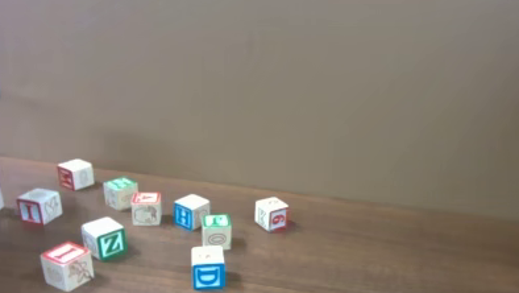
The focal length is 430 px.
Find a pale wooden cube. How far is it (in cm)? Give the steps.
Position in the image: (74, 169)
Edge pixels: (60, 178), (93, 170)
Size in the image = √((93 - 60)² + (178 - 170)²) = 34 px
Real size ≈ 4.2 cm
Depth = focal length × real size / size in the image = 430 × 4.2 / 34 = 53.1 cm
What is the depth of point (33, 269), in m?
0.404
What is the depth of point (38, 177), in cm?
58.5
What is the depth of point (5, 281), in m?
0.384
